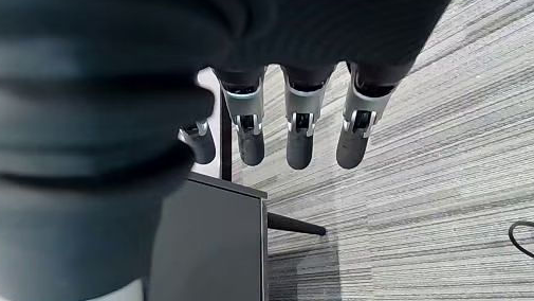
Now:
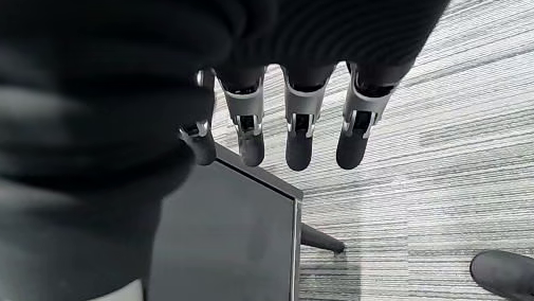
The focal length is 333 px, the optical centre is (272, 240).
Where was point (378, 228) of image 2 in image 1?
[347, 213]
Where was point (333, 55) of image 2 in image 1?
on the gripper
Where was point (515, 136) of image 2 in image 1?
[434, 127]
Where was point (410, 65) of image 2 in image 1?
on the gripper
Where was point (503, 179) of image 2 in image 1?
[428, 162]
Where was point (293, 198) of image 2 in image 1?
[259, 198]
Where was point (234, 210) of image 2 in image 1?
[210, 209]
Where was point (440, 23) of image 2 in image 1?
hidden
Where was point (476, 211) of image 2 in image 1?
[411, 189]
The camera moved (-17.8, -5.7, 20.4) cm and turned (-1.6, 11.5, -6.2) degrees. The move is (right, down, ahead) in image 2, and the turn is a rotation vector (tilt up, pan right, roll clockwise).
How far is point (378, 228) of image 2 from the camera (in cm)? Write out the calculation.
Match in image 1: (347, 213)
Lens distortion: small
Without the rotation = (347, 213) rotated by (1.6, -11.5, 6.2) degrees = (282, 209)
Parallax in x = 282 - 378 = -96 px
Pixels from centre = 282 - 272 = 10 px
Depth = (focal length × move right - pixels from centre × move ahead) / parallax = (333 × (-17.8) - 10 × 20.4) / (-96) = (-5927.4 - 204) / (-96) = -6131.4 / (-96) = 63.9 cm
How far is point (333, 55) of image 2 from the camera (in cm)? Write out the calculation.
Match in image 1: it moves with the camera, so can't triangulate
Depth by eye ≈ 7.8 cm
